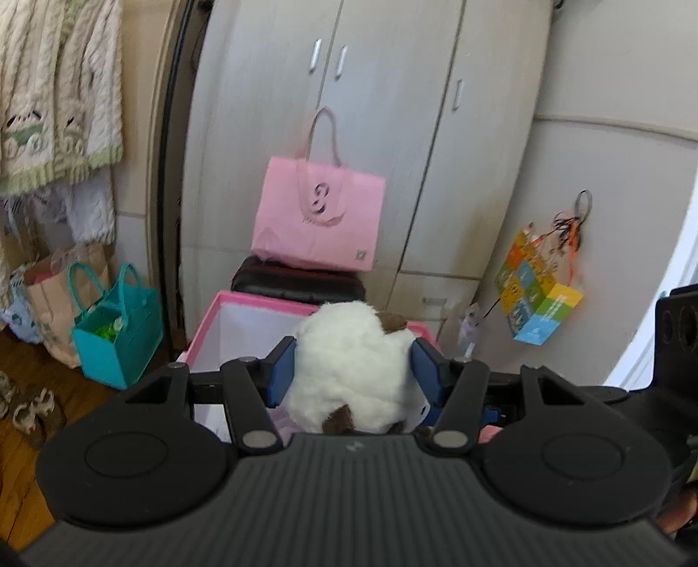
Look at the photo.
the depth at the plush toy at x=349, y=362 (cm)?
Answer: Roughly 13.6 centimeters from the viewpoint.
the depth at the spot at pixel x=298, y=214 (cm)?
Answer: Roughly 80.1 centimeters from the viewpoint.
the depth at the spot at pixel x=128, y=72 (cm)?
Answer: Roughly 69.7 centimeters from the viewpoint.
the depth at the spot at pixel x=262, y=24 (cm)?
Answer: Roughly 65.7 centimeters from the viewpoint.
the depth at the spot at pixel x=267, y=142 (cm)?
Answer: Roughly 81.4 centimeters from the viewpoint.
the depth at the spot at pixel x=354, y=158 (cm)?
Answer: Roughly 87.8 centimeters from the viewpoint.
